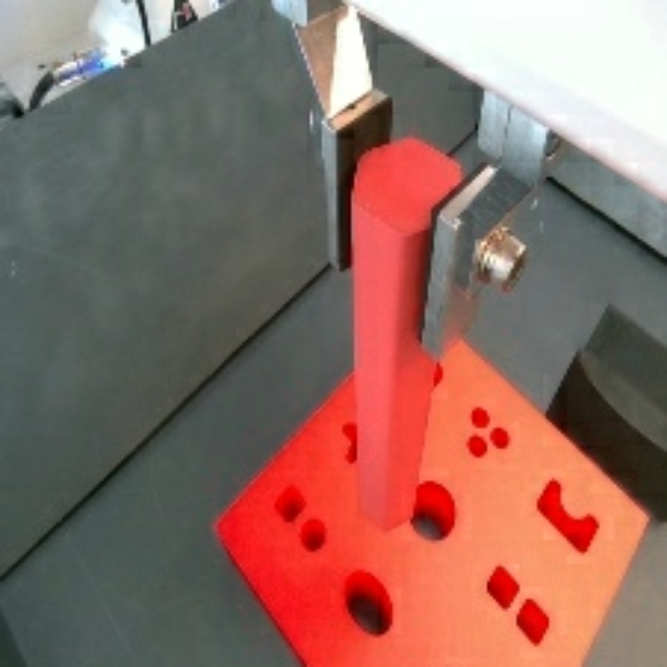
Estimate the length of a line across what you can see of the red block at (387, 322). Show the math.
Actual size ≈ 15.6 cm
Edge pixels: (363, 512), (412, 140)
Apparent size = √((412 - 363)² + (512 - 140)²) = 375 px
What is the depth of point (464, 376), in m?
0.391
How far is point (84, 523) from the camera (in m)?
0.377
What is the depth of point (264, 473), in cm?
34.8
